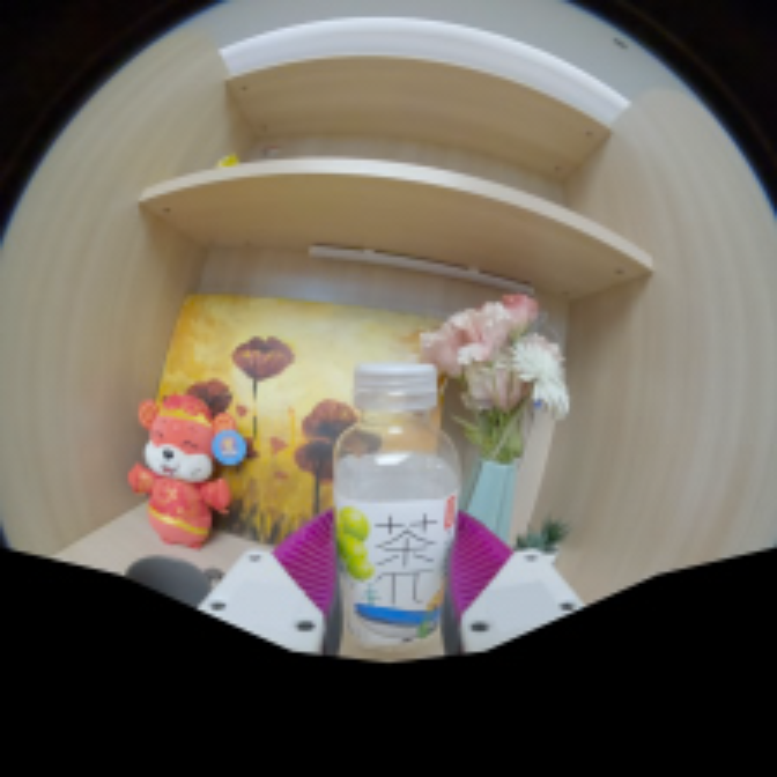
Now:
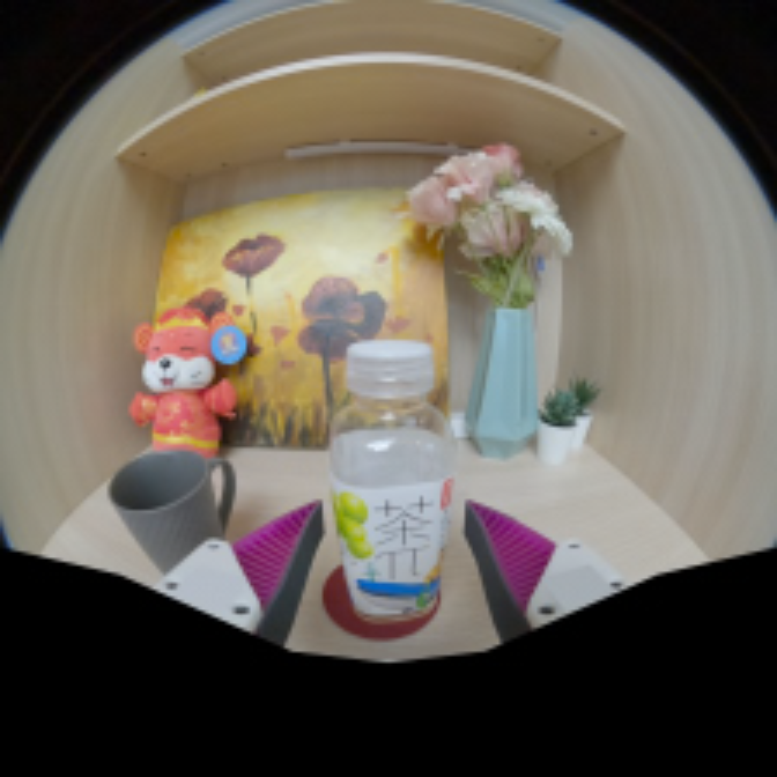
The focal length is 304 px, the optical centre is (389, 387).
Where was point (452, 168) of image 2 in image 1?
[468, 321]
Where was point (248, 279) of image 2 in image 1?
[254, 382]
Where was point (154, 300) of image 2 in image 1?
[161, 370]
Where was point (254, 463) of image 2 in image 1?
[240, 554]
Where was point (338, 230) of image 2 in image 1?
[347, 353]
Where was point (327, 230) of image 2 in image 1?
[337, 350]
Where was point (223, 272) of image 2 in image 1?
[232, 366]
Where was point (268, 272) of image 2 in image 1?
[275, 380]
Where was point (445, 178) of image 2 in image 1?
[459, 331]
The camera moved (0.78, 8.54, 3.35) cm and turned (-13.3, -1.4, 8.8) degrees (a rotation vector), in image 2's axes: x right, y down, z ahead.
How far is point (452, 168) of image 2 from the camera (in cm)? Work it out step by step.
Match in image 1: (468, 321)
Lens distortion: too large to triangulate
Depth by eye ≈ 27.3 cm
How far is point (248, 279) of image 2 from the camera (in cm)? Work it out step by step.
Match in image 1: (254, 382)
Lens distortion: too large to triangulate
Depth by eye ≈ 40.6 cm
